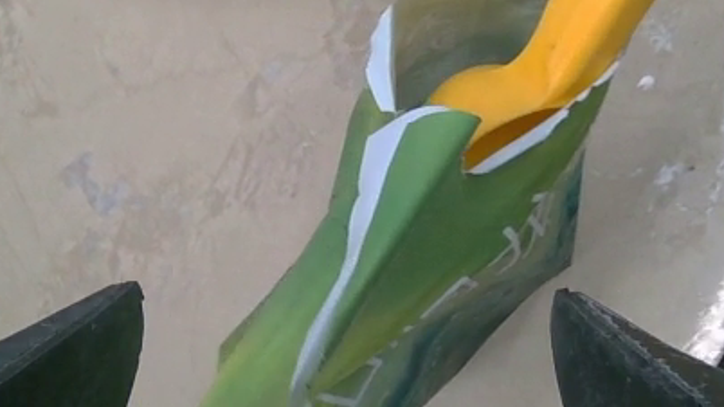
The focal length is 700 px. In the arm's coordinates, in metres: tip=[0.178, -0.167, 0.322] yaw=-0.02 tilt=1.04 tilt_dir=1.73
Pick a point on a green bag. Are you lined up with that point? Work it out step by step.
Green bag: pixel (427, 251)
Spot straight below the gripper: (361, 302)
Error right in the picture ≈ 0.005 m
Error up in the picture ≈ 0.015 m
Picture right, in the arm's axes = (cos(yaw), sin(yaw)) = (cos(-0.02), sin(-0.02)) = (1.000, -0.020)
Picture up, in the arm's axes = (-sin(yaw), cos(yaw)) = (0.020, 1.000)
Move = error right * picture right + error up * picture up = 0.005 * (1.000, -0.020) + 0.015 * (0.020, 1.000) = (0.005, 0.015) m
Goal = tip + move = (0.178, -0.167) + (0.005, 0.015) = (0.183, -0.152) m
Distance to move = sqrt(0.005^2 + 0.015^2) = 0.016 m
Lined up (within 0.02 m)? 0.016 < 0.02, so yes
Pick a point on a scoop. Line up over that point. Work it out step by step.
Scoop: pixel (591, 18)
Spot straight below the gripper: (361, 302)
Error right in the picture ≈ 0.053 m
Error up in the picture ≈ 0.085 m
Picture right, in the arm's axes = (cos(yaw), sin(yaw)) = (cos(-0.02), sin(-0.02)) = (1.000, -0.020)
Picture up, in the arm's axes = (-sin(yaw), cos(yaw)) = (0.020, 1.000)
Move = error right * picture right + error up * picture up = 0.053 * (1.000, -0.020) + 0.085 * (0.020, 1.000) = (0.055, 0.084) m
Goal = tip + move = (0.178, -0.167) + (0.055, 0.084) = (0.233, -0.083) m
Distance to move = sqrt(0.055^2 + 0.084^2) = 0.100 m
Already lined up (within 0.02 m)? 0.100 >= 0.02, so no
